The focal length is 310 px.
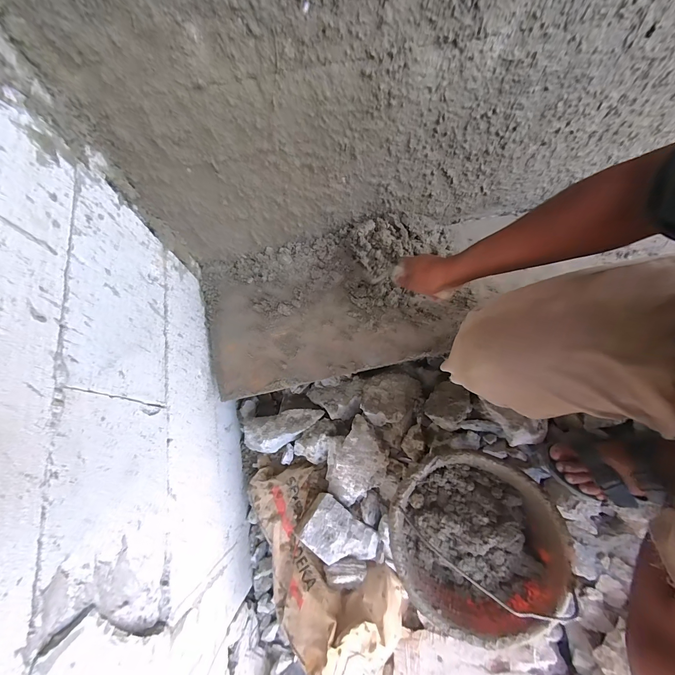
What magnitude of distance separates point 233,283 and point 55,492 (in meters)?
0.54

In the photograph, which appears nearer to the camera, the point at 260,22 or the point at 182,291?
the point at 260,22

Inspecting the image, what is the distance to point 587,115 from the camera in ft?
1.84

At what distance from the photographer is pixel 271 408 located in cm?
88.7

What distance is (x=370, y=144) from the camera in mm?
519

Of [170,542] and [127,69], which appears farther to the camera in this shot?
[170,542]

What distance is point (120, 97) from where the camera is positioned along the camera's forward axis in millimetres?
382

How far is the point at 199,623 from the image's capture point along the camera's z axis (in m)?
0.47

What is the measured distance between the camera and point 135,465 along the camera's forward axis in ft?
1.29

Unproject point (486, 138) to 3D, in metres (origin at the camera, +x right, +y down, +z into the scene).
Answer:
(0.271, -0.360, 0.561)

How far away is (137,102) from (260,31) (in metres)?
0.18

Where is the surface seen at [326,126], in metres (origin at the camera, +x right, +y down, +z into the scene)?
(-0.017, -0.323, 0.471)

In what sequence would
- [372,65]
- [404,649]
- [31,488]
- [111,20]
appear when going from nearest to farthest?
1. [31,488]
2. [111,20]
3. [372,65]
4. [404,649]

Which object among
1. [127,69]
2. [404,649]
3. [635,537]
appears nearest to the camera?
[127,69]

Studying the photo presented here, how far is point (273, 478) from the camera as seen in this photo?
74.0cm

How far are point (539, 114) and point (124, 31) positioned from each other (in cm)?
61.6

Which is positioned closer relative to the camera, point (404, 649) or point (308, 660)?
point (308, 660)

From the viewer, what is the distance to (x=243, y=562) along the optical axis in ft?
2.33

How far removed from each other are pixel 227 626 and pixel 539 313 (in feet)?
2.50

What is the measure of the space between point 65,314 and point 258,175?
14.28 inches

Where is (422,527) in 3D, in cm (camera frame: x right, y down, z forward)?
(13.4, 29.9, 47.7)

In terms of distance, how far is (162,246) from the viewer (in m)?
0.57

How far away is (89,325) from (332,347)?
1.401ft
